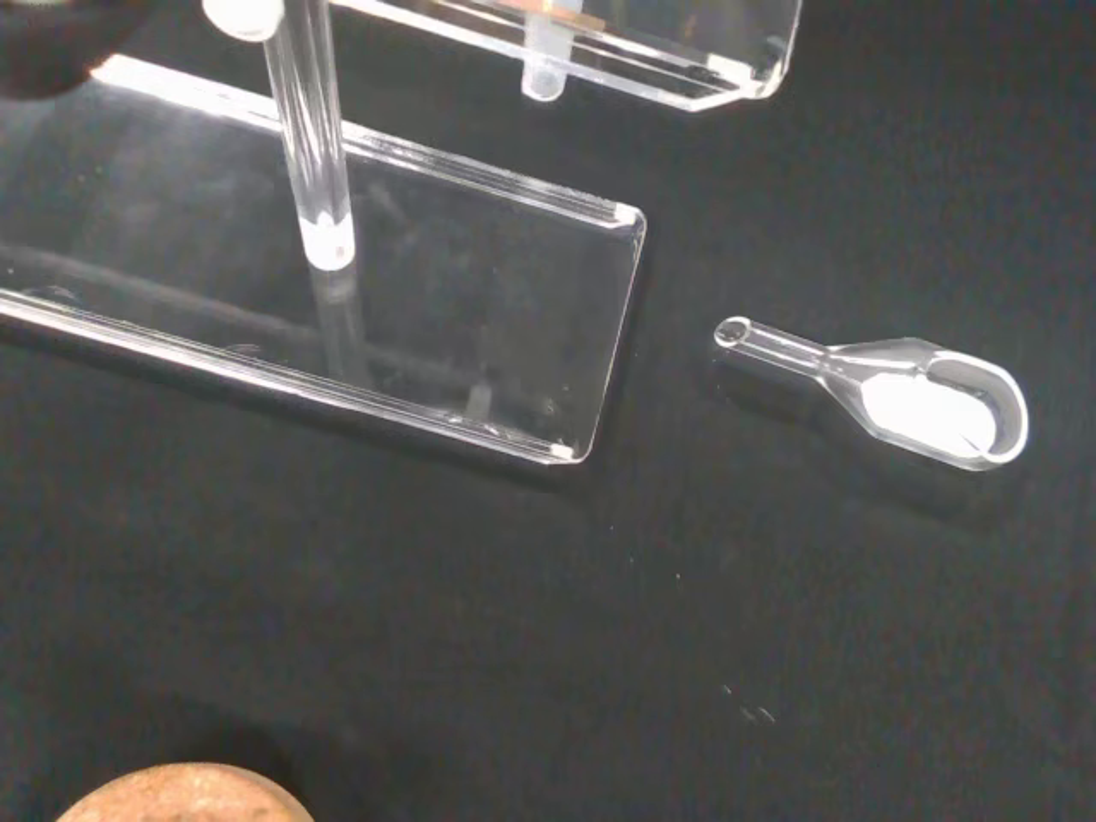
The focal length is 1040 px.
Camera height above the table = 32 cm.
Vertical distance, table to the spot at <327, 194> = 5 cm.
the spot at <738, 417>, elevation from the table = 0 cm.
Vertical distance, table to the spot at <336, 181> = 5 cm.
